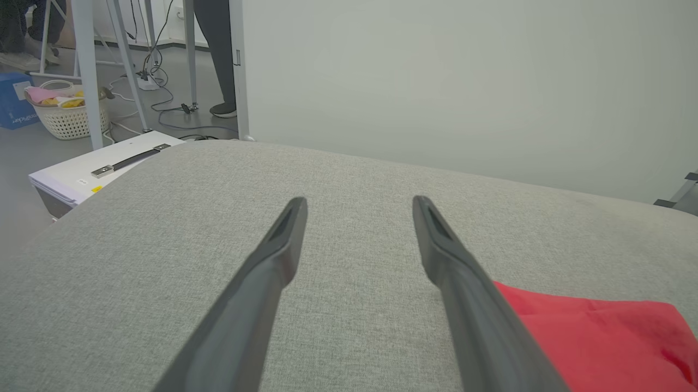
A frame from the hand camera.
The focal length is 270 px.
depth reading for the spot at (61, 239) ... 23 centimetres
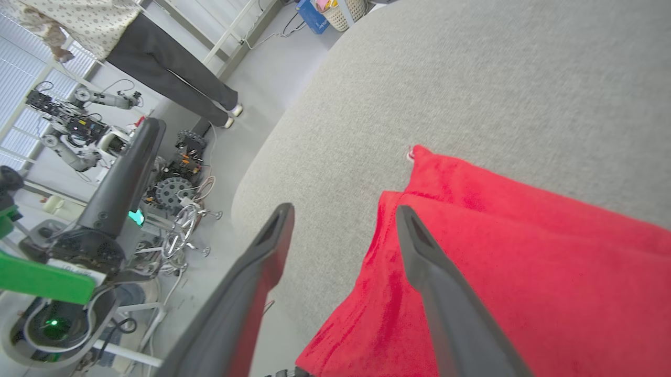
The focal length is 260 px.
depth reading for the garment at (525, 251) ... 13 centimetres
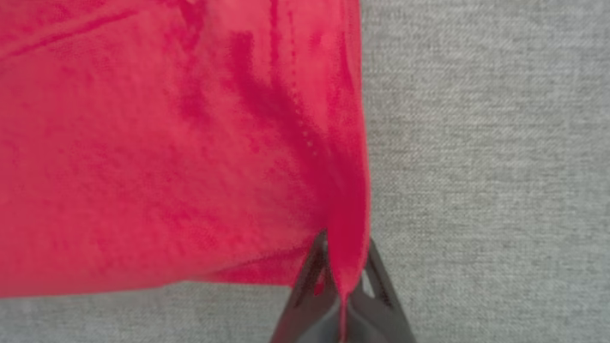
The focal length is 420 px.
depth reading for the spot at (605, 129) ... 11 centimetres
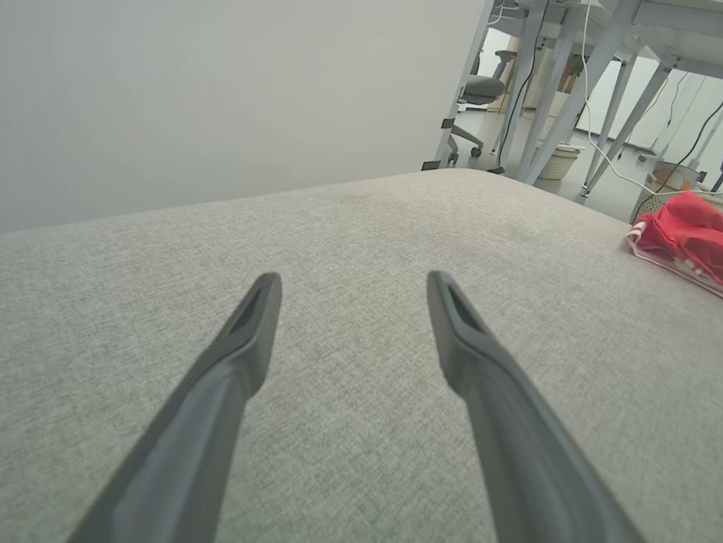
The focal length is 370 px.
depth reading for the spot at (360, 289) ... 20 centimetres
